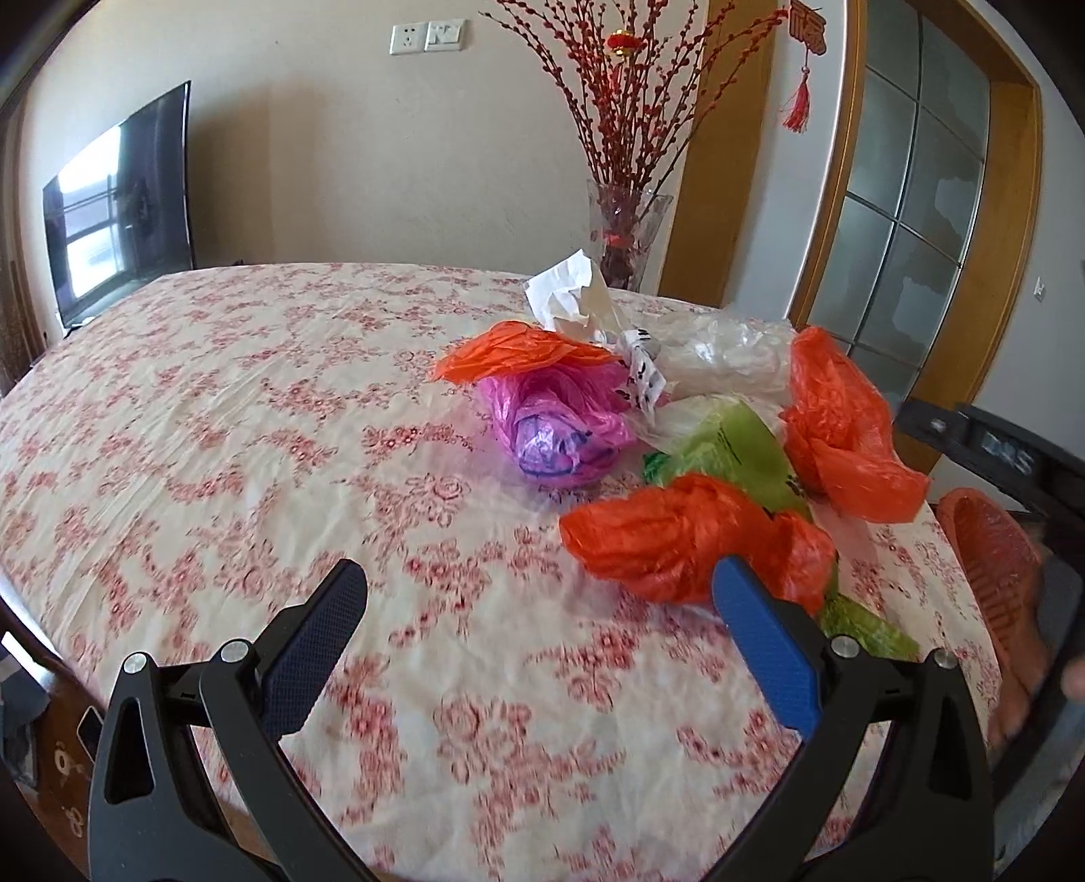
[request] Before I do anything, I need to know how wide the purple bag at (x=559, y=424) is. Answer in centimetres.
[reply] About 6.8 cm
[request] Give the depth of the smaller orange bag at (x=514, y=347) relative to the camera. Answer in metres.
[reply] About 0.221 m
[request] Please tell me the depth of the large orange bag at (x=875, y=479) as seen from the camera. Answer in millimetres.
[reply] About 191 mm
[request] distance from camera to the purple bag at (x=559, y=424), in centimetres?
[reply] About 20.9 cm
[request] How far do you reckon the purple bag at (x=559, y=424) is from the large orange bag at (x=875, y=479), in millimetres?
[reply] About 195 mm
